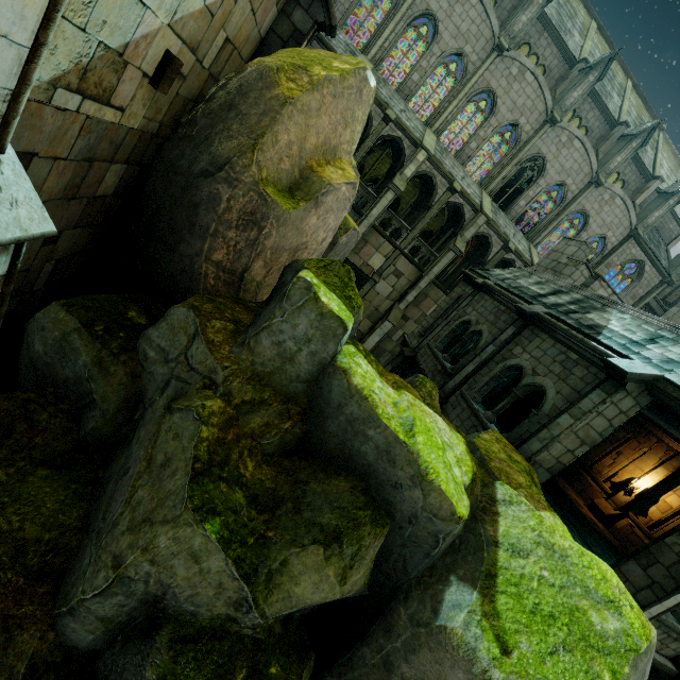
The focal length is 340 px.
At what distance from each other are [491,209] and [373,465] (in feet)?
85.5

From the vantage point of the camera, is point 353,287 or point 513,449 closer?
point 353,287

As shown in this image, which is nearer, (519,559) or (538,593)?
(538,593)

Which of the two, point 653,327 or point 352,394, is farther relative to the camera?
point 653,327

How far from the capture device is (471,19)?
21.5 m

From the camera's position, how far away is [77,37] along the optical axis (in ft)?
10.8

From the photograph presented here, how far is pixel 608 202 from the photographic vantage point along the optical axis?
26703 millimetres

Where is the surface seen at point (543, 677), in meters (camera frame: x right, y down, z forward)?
(1.76, 2.92, 2.94)

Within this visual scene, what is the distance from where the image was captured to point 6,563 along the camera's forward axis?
2914 millimetres

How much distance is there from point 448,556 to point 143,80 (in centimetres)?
720

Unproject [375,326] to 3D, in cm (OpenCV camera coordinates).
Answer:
(272, -101, 2597)

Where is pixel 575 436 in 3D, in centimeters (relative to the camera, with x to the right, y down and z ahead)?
(550, 225, 795)

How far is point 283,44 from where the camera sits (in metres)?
7.19

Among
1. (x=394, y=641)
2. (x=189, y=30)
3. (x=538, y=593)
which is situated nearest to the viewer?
(x=394, y=641)

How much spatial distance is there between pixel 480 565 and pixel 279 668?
2.22 metres

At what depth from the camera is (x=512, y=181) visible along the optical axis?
3759 centimetres

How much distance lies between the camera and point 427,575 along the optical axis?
3705mm

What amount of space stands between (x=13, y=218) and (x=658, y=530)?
2224 centimetres

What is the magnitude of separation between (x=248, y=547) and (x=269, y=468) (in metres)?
0.84

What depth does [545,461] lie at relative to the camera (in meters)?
8.21

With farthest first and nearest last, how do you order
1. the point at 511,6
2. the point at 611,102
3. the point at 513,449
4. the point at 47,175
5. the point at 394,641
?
the point at 611,102 > the point at 511,6 > the point at 513,449 > the point at 47,175 > the point at 394,641

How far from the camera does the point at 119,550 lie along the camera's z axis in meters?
2.82

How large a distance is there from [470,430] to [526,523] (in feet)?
20.8
